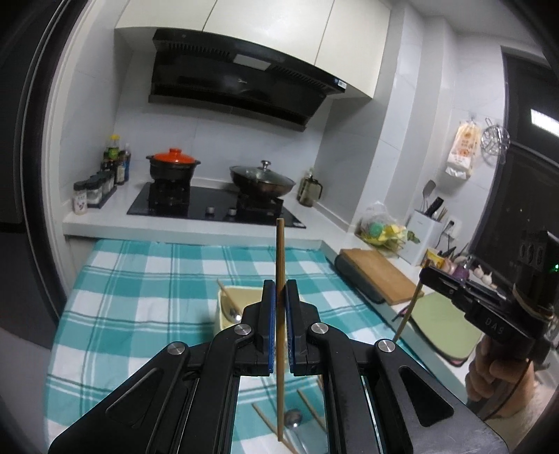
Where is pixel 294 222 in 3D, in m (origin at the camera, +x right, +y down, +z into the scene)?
(0.075, -0.041, 0.972)

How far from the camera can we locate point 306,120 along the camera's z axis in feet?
3.63

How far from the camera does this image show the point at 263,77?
82.5 centimetres

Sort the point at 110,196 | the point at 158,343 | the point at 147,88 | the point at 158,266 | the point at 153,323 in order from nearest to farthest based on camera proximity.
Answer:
the point at 158,343, the point at 153,323, the point at 158,266, the point at 110,196, the point at 147,88

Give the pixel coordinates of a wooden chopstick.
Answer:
[280, 251]

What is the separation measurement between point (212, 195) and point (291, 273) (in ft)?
1.90

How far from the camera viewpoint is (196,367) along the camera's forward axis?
7.6 centimetres

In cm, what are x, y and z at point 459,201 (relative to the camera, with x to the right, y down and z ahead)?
(90.0, -14.7, 77.9)

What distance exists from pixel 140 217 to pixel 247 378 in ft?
2.02

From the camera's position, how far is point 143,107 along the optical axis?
82.7cm

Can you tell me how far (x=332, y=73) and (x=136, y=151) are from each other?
3.458 ft

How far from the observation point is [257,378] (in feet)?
1.11

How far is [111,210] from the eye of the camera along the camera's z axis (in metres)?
0.62

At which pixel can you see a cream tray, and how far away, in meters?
[241, 297], 0.399 meters

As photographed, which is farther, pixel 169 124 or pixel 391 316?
pixel 169 124

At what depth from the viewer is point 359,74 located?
2.625 feet

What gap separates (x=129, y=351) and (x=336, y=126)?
1.39 m

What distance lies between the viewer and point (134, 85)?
0.74 metres

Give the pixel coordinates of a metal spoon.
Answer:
(292, 417)

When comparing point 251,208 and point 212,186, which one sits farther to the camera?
point 212,186
